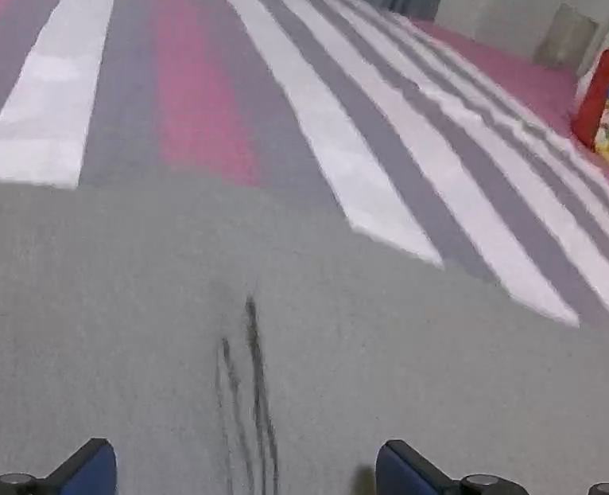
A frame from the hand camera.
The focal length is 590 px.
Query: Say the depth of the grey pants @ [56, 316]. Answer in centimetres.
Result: About 19.2 centimetres.
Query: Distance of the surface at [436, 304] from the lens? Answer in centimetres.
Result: About 26.1 centimetres.
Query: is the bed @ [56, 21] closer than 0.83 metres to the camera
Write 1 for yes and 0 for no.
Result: 1
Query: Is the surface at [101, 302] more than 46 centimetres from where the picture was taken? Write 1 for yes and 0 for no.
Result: 0
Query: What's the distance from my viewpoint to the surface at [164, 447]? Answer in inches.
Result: About 6.4 inches.
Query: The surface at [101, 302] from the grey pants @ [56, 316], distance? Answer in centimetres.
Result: About 1.8 centimetres.
